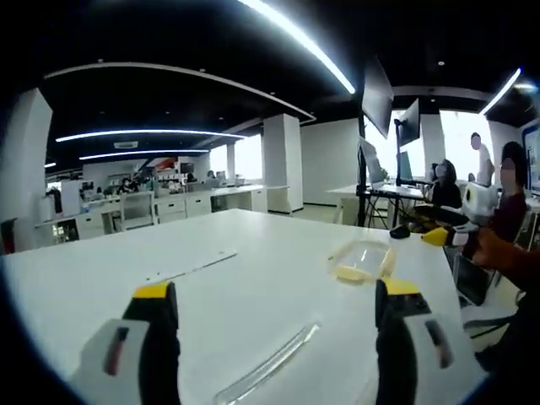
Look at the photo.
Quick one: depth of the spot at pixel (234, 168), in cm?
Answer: 608.9 centimetres.
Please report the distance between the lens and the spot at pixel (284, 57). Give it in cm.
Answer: 207.5 centimetres.
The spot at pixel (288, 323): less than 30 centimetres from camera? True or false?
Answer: True.
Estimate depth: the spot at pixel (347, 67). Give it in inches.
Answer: 85.8 inches.
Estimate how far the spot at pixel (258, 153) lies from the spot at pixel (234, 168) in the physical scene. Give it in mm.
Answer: 1024 millimetres.
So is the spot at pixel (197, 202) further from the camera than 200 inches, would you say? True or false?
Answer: False.
